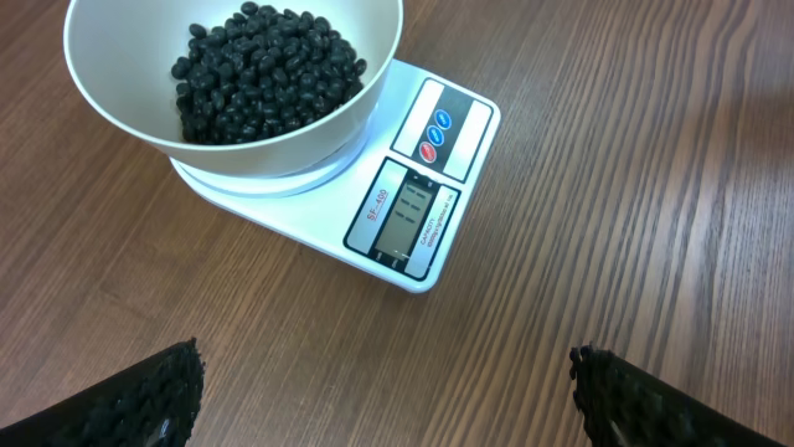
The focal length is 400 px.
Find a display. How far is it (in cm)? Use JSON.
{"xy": [414, 198], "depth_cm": 26.3}
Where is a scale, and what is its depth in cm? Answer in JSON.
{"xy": [370, 206], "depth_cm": 25.7}
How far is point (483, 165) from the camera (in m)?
0.294
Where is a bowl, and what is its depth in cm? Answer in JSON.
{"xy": [128, 36], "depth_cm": 23.0}
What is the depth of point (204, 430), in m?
0.229
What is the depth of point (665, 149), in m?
0.307
